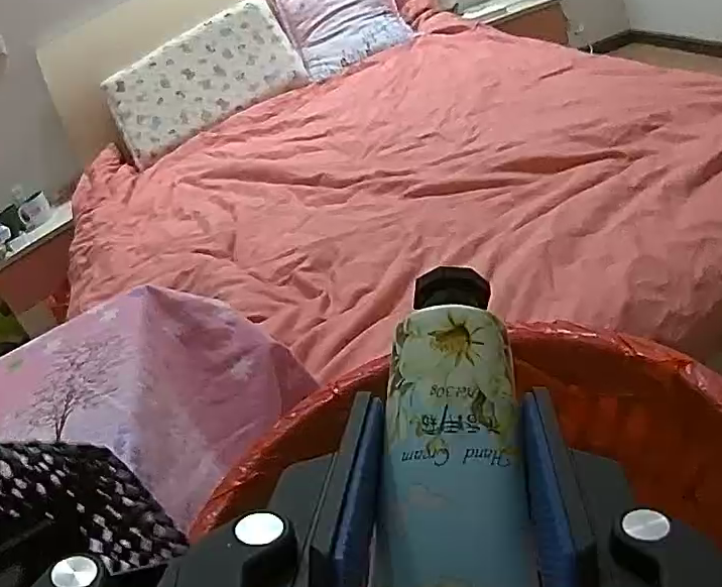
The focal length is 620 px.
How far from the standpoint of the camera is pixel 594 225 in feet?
2.550

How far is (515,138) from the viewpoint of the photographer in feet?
3.645

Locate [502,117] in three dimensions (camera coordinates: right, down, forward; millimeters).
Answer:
(288, -364, 1228)

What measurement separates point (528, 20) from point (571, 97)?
115.2cm

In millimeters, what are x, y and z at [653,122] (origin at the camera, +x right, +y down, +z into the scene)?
(498, -293, 955)

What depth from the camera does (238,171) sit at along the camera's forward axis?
1543 mm

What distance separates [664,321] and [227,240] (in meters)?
0.831

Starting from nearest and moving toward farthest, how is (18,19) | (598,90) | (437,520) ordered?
(437,520) < (598,90) < (18,19)

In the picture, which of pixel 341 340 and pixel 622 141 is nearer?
pixel 341 340

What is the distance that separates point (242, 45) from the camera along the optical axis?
197.5cm

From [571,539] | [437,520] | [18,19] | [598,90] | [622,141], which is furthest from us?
[18,19]

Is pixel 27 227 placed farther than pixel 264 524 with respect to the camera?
Yes

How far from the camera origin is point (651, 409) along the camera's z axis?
267mm

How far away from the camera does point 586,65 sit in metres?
1.329

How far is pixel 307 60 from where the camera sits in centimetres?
202.2

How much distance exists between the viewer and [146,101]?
1.921m

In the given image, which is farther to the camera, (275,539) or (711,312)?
(711,312)

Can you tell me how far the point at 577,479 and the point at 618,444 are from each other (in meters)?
0.238

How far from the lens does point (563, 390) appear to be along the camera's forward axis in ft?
0.988

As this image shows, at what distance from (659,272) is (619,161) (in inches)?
12.73

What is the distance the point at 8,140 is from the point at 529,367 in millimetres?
2321

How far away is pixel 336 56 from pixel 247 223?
102.6 cm

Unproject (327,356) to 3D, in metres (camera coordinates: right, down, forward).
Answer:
(-0.043, 0.078, 0.772)
